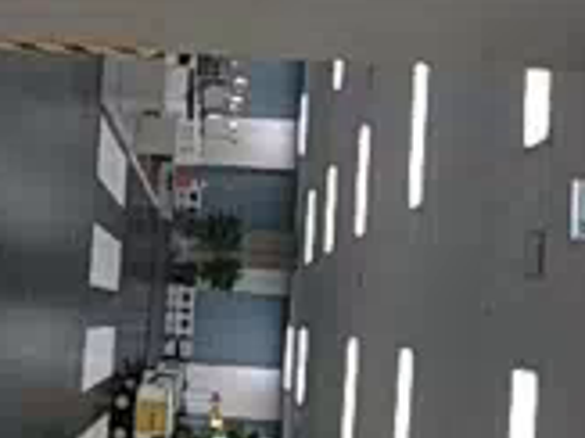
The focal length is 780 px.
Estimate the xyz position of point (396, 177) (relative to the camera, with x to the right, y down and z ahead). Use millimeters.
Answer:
(973, -389, 7930)

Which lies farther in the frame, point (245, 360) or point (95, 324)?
point (245, 360)

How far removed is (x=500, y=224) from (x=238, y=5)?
2.75m

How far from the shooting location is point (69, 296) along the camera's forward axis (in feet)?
18.59

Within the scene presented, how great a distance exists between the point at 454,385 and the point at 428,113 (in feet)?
7.82

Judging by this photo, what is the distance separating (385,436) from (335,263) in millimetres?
3246

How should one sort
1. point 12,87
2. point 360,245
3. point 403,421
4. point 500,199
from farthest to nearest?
1. point 360,245
2. point 403,421
3. point 500,199
4. point 12,87

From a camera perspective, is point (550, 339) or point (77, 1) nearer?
point (77, 1)

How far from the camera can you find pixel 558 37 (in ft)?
8.89

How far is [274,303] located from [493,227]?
256.59 inches

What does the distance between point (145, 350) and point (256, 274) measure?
1.91m

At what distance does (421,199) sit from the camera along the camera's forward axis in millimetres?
6672

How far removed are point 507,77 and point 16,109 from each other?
2852mm

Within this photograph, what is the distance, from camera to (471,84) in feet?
18.32

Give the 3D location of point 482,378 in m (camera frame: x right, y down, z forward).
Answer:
(1.109, 0.963, 4.841)

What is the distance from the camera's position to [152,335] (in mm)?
10793

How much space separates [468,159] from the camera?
5.53 m

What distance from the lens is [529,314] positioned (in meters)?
4.25

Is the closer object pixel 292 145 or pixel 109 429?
pixel 109 429

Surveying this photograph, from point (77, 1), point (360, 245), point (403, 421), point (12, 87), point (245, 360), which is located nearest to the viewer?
point (77, 1)

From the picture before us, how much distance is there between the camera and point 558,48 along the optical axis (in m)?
2.80

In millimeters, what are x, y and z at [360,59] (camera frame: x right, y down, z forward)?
(230, -573, 2940)

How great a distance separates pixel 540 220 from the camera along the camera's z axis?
13.875 ft
